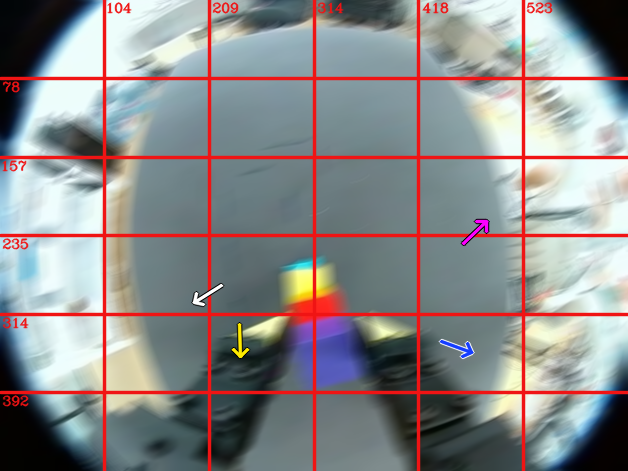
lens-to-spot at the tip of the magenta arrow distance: 0.261 m.
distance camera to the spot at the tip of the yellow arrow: 0.064 m.
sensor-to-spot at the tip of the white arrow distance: 0.232 m.
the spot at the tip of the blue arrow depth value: 0.242 m.
